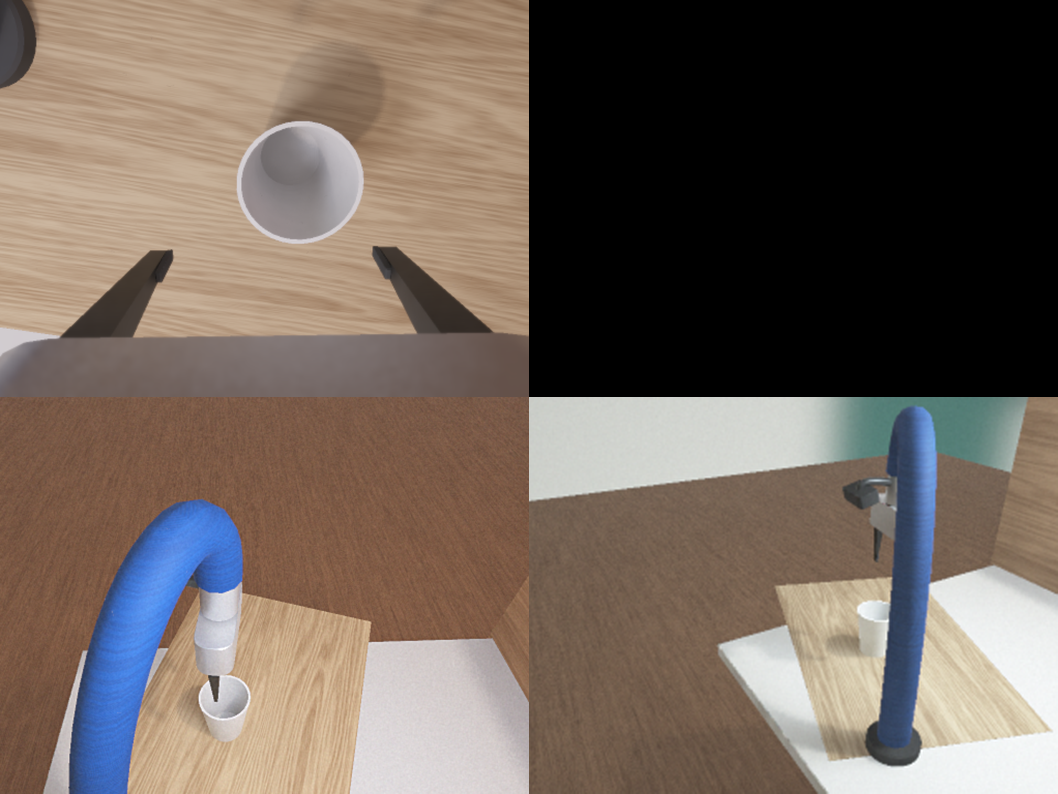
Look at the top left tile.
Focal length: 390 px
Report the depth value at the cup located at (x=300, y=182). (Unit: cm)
35.0 centimeters
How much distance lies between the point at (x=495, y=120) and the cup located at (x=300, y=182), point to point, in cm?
17.7 centimeters
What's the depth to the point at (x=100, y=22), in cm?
31.3 centimeters
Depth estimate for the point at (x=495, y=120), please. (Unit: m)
0.338 meters
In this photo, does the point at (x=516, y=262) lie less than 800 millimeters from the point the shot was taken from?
yes
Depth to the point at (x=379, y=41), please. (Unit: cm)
31.8 centimeters
